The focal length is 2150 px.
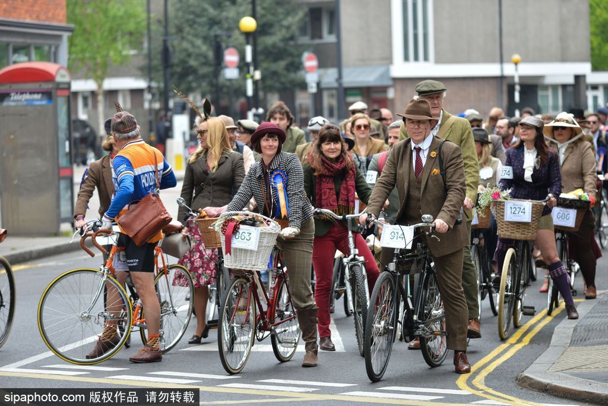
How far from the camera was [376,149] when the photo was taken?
24094 mm

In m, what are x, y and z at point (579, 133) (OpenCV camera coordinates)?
(2.88, -0.73, 22.47)

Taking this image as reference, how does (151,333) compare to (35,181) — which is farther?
(35,181)

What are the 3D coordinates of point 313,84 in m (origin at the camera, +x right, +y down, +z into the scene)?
(0.33, -4.00, 72.44)

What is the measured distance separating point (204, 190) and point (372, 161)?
1.86m

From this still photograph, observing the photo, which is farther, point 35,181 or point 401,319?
point 35,181

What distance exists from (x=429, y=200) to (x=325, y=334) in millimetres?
2301

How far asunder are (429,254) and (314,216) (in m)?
1.53

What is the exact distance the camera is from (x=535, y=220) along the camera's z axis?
19297 mm

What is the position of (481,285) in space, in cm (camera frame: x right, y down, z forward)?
(173, 80, 2092)

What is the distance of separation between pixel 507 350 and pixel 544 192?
273 centimetres

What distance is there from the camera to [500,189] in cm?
2014

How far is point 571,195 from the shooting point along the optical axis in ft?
71.7

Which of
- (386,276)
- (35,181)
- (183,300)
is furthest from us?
(35,181)

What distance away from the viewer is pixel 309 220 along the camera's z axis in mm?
16687

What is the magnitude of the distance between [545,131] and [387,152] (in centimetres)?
307

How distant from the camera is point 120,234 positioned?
1706cm

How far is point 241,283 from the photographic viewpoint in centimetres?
1608

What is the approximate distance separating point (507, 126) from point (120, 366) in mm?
15350

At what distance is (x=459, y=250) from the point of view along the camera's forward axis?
16094 mm

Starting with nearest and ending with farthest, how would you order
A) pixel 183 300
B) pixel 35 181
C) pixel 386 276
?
pixel 386 276 < pixel 183 300 < pixel 35 181

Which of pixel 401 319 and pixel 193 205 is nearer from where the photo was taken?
pixel 401 319

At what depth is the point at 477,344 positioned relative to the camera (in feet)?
61.2
